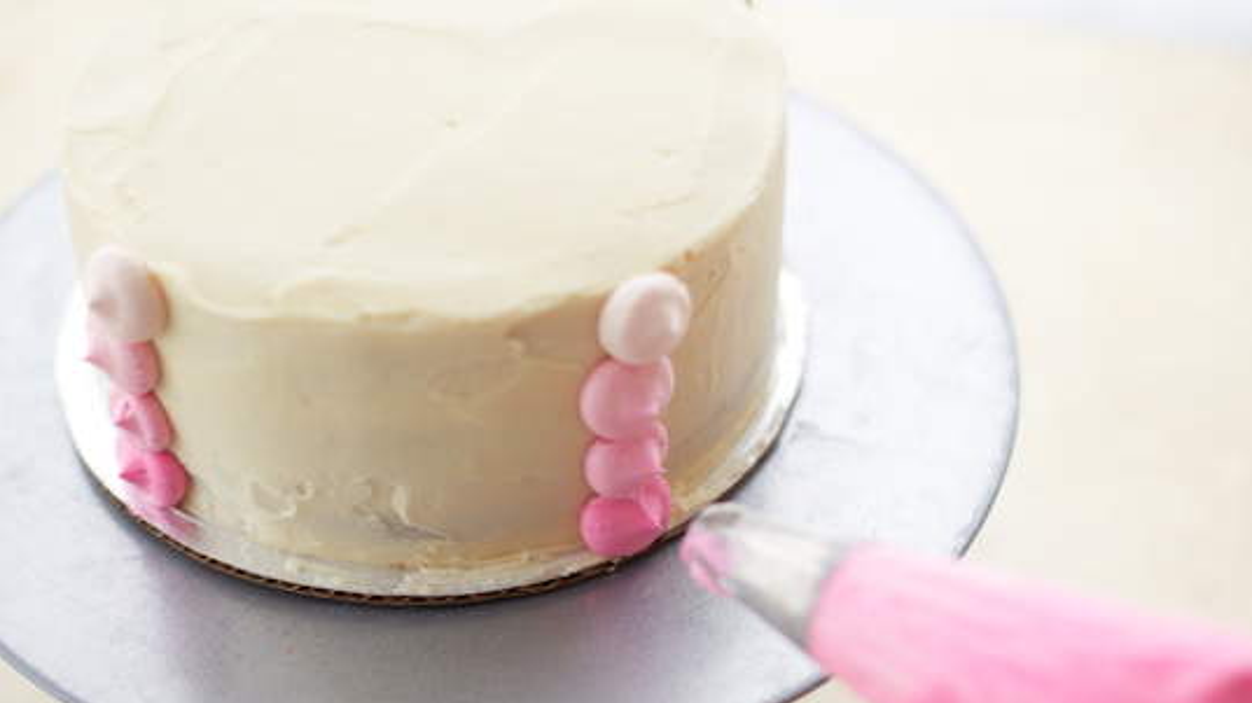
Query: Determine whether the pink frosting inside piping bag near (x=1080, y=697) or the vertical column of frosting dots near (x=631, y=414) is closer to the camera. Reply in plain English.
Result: Looking at the pink frosting inside piping bag near (x=1080, y=697) and the vertical column of frosting dots near (x=631, y=414), the camera sits closer to the pink frosting inside piping bag.
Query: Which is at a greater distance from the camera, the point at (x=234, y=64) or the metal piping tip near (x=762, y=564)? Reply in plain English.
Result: Between the point at (x=234, y=64) and the metal piping tip near (x=762, y=564), the greater distance from the camera belongs to the point at (x=234, y=64).
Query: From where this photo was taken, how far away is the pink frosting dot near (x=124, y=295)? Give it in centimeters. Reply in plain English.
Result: The distance from the camera to the pink frosting dot near (x=124, y=295) is 52.5 cm.
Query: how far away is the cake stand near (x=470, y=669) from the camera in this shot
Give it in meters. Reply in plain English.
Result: Along the camera's viewing axis, the cake stand near (x=470, y=669) is 0.563 m out.
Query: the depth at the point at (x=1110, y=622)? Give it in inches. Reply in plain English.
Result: The depth of the point at (x=1110, y=622) is 16.7 in.
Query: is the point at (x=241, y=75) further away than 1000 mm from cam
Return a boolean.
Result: false
